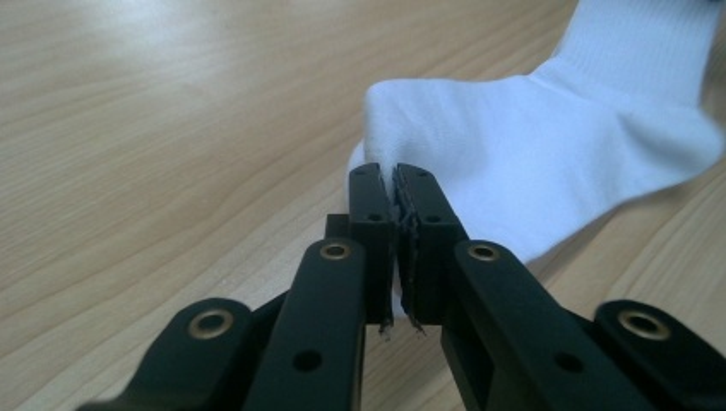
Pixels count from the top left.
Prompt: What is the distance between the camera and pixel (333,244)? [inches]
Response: 3.2 in

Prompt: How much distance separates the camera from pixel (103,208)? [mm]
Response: 157 mm

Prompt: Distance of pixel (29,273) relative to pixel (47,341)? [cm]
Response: 3.0 cm

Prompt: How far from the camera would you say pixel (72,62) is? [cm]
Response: 20.1 cm

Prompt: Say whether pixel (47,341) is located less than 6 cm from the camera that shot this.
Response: no

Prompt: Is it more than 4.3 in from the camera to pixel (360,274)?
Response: no

